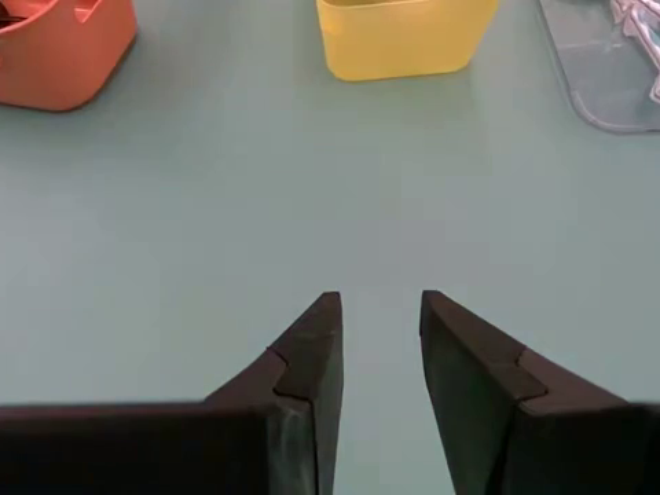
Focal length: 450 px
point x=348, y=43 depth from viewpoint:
31.3 cm
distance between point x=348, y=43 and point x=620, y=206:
21.1 cm
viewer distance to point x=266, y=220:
28.7 cm
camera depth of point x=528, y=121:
31.8 cm
